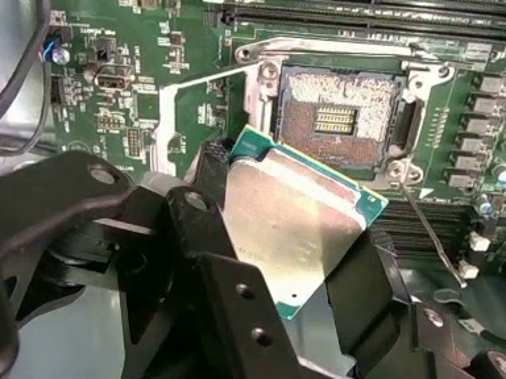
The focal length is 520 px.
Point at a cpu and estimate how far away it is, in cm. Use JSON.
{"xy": [301, 213], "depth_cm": 14.6}
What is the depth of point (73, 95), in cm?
25.9
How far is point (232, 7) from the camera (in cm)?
22.7
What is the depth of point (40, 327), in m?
0.26
